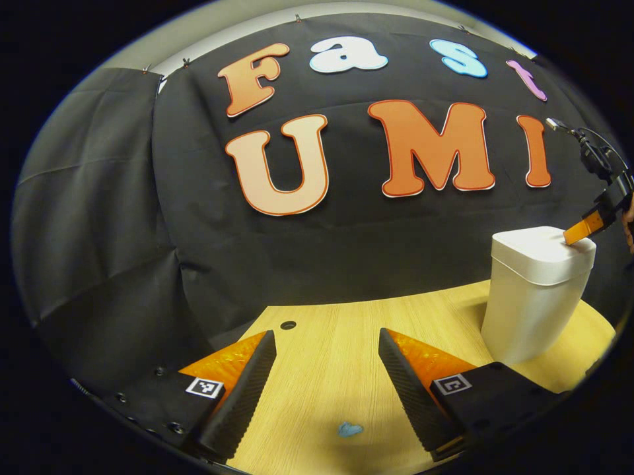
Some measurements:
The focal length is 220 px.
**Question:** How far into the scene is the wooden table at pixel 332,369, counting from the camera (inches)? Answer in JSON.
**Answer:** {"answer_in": 15.5}

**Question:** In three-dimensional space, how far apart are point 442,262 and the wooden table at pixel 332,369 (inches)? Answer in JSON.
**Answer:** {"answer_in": 18.2}

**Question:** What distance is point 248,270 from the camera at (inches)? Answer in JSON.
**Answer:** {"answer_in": 26.7}

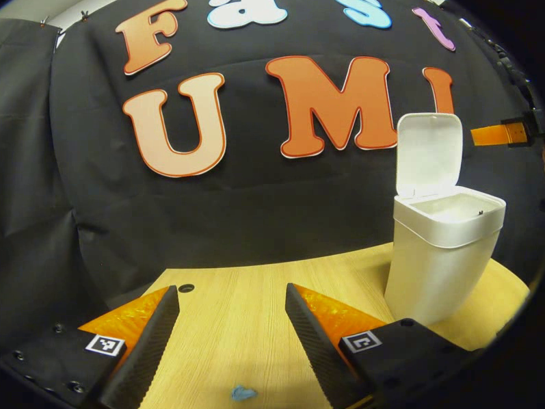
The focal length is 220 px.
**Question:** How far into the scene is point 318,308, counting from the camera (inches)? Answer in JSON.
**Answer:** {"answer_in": 4.6}

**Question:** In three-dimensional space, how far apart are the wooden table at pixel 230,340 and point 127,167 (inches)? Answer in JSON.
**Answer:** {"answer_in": 23.8}

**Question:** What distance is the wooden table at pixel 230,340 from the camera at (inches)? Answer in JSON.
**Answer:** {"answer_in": 15.1}

